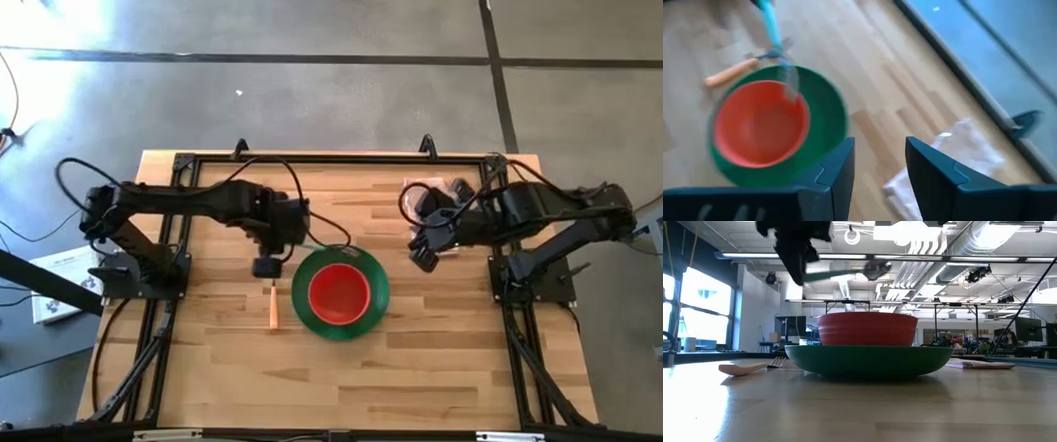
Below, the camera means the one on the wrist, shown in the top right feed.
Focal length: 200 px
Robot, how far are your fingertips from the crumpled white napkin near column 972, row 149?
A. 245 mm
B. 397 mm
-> B
